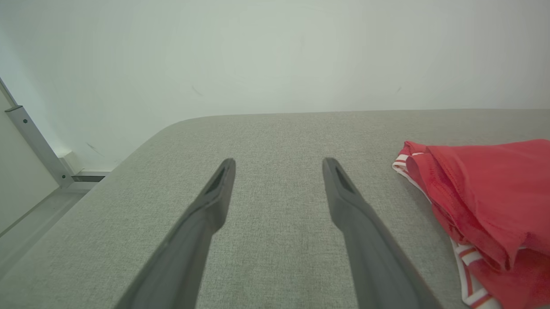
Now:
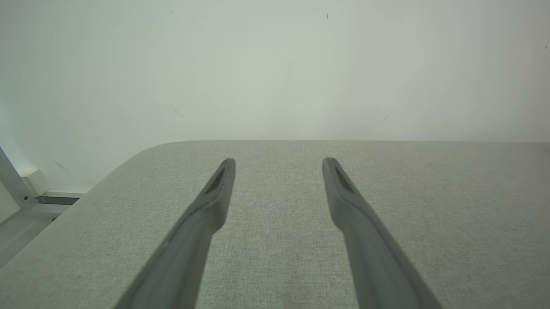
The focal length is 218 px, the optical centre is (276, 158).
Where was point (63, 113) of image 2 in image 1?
[91, 96]
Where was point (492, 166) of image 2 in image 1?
[502, 130]
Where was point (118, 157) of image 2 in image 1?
[143, 137]
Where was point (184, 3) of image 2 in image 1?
out of view
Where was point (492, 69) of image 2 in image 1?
[509, 38]
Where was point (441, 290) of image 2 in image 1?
[439, 227]
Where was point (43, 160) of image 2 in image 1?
[75, 142]
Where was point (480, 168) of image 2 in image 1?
[489, 132]
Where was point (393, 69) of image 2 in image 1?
[406, 40]
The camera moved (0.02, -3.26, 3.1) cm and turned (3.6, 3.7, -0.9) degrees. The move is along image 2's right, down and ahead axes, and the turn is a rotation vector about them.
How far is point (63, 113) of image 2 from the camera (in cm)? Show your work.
In image 1: (91, 96)
Lens distortion: too large to triangulate
Estimated depth: about 62.2 cm
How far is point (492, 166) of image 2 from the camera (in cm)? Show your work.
In image 1: (502, 130)
Lens distortion: too large to triangulate
Estimated depth: about 35.0 cm
